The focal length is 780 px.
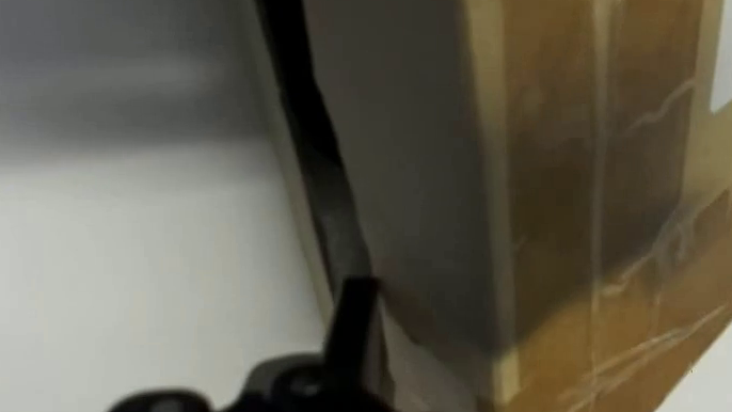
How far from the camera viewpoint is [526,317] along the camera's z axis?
5.30 inches

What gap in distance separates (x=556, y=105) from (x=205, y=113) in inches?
3.86

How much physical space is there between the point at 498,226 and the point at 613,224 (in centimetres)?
3.4

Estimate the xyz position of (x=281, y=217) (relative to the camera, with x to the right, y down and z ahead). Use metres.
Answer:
(-0.023, 0.003, 0.214)

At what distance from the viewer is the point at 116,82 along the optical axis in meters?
0.179

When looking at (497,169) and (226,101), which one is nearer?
(497,169)

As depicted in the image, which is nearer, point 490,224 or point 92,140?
point 490,224

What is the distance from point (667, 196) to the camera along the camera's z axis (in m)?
0.154

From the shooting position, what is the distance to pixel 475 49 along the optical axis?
0.343ft

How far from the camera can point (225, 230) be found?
0.210 metres

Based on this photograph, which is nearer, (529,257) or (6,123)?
(529,257)

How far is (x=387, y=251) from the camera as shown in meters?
0.148

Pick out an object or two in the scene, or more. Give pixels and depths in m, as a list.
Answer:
- cardboard box [650, 98]: 0.136 m

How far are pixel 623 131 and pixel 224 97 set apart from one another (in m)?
0.097

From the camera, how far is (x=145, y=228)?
20.2 centimetres

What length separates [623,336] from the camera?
0.164m

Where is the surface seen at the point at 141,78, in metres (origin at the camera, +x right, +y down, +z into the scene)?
(-0.049, -0.028, 0.180)
